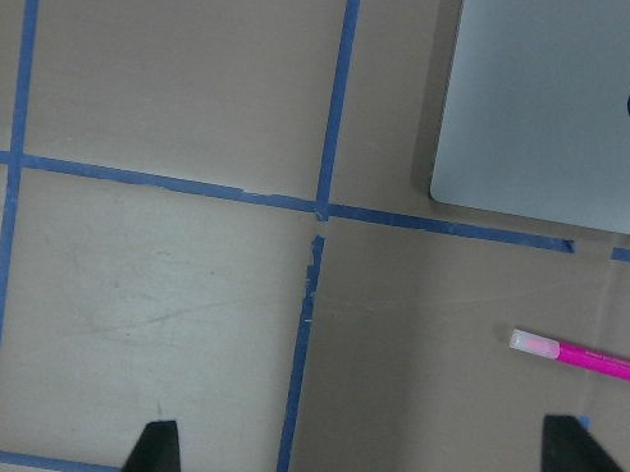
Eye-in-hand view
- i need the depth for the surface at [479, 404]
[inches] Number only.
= 19.4
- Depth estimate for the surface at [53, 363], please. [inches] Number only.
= 18.9
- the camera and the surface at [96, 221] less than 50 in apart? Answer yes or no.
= yes
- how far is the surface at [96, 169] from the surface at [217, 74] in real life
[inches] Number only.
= 4.7
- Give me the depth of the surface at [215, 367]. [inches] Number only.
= 19.1
